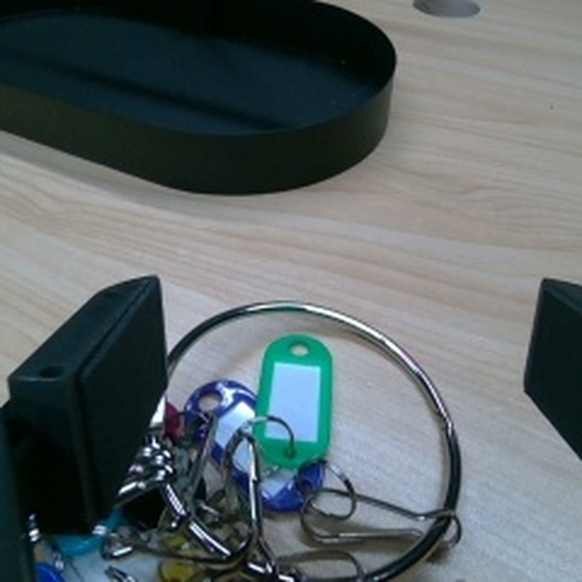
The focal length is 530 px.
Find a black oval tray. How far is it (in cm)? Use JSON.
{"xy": [219, 95], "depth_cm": 28.9}
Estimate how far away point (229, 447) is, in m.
0.14
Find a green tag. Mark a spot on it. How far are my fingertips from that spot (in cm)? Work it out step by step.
Where the fingertips would meet: at (343, 321), depth ~ 11.2 cm
Green tag: at (294, 394), depth ~ 15.4 cm
Forward = object depth - fingertip depth = 15.4 - 11.2 = 4.2 cm
Right of the fingertips ~ -1.1 cm
Down from the fingertips ~ 2.4 cm
Straight-line distance = sqrt(forward**2 + right**2 + down**2) = sqrt(4.2**2 + (-1.1)**2 + 2.4**2) = 5.0 cm
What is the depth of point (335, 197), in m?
0.23
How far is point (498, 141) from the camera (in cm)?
26.2
